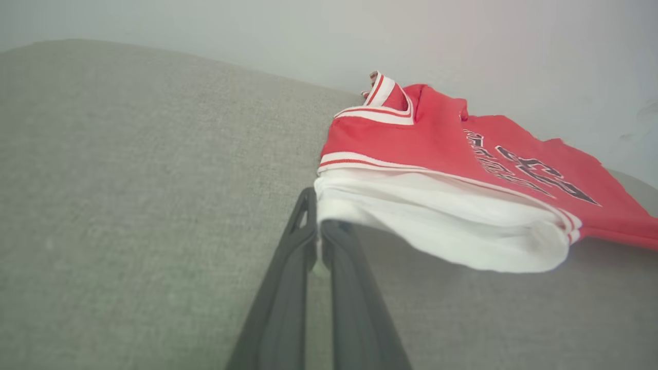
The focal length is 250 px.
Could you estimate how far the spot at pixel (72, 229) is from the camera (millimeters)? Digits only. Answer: 127
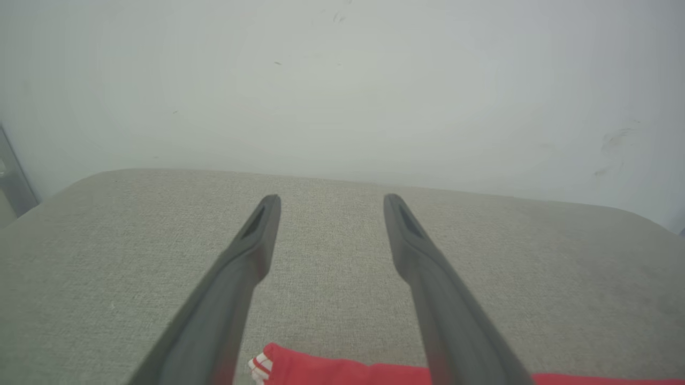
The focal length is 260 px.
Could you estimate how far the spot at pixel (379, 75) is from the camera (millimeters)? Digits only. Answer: 524
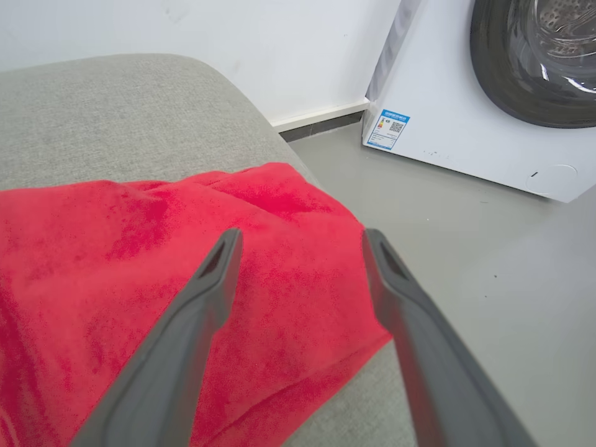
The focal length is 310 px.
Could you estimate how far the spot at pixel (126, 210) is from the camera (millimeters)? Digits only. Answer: 144
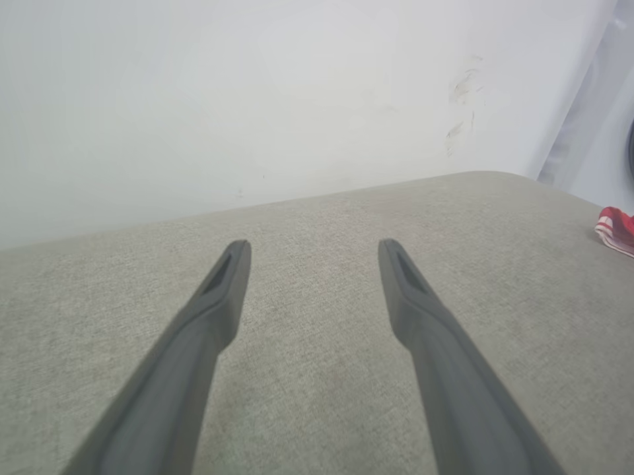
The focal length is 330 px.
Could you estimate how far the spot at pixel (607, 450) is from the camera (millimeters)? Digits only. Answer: 142
